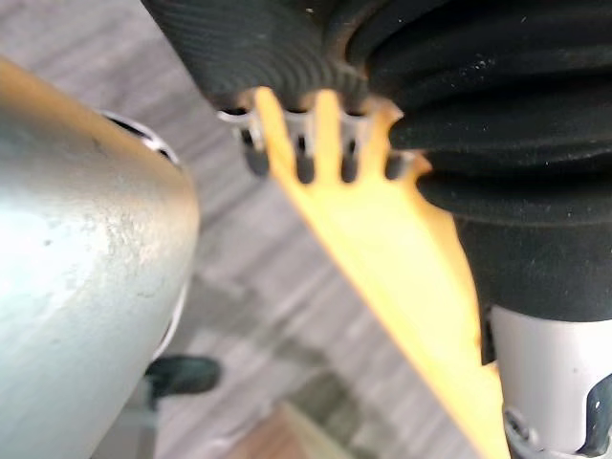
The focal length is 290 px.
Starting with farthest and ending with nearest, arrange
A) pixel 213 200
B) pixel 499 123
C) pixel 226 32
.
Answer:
pixel 213 200
pixel 226 32
pixel 499 123

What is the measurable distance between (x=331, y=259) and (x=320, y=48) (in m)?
0.565

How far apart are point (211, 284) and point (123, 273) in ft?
1.619

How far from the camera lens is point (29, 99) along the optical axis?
0.071 m

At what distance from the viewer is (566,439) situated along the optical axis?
0.298 feet

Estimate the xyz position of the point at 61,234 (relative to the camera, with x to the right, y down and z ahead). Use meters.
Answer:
(-0.054, -0.001, 0.062)

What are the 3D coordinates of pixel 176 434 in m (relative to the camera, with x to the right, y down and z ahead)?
(-0.267, 0.377, 0.555)

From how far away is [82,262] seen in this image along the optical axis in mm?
64

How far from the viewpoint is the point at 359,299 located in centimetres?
68.1

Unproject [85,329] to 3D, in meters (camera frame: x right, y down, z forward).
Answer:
(-0.054, 0.021, 0.067)

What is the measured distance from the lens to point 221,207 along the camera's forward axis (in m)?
0.518

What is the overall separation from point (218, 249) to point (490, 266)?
504 millimetres

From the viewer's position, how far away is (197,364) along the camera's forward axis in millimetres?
548

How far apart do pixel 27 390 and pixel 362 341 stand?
2.303 feet

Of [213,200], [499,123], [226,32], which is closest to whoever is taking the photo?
[499,123]

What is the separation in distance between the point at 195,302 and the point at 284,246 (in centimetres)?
19.4

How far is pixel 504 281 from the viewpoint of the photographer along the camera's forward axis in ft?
0.248

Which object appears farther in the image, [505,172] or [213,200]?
[213,200]

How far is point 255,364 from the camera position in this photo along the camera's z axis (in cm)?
60.0

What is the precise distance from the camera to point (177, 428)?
554 mm

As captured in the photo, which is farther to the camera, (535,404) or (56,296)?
(535,404)

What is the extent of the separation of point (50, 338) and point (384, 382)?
818mm
